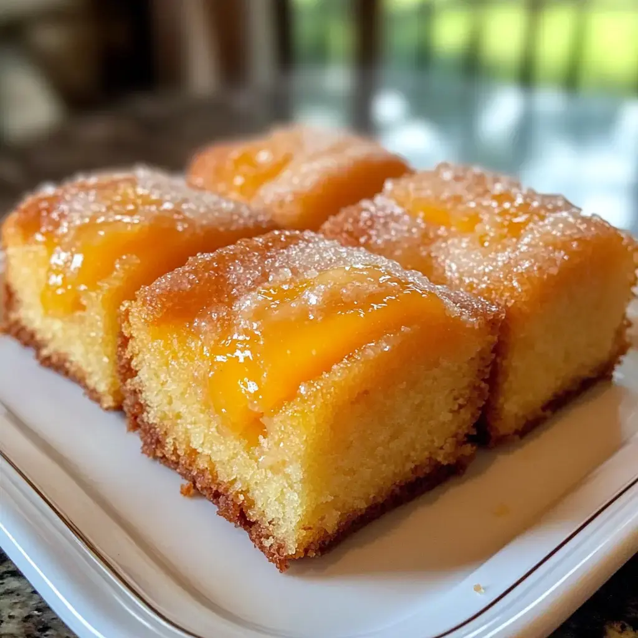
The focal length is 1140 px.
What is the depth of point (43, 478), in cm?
24.7
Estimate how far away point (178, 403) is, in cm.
24.5
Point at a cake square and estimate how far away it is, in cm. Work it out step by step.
Location: (303, 384)
Opposite edges: (122, 371), (482, 397)
Span in the image = √((482 − 122)² + (397 − 371)²) = 361 px
Physical span ≈ 7.5 cm
Depth = focal length × physical span ÷ span in the image = 1140 × 7.5 ÷ 361 = 23.7 cm
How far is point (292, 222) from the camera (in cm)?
30.5
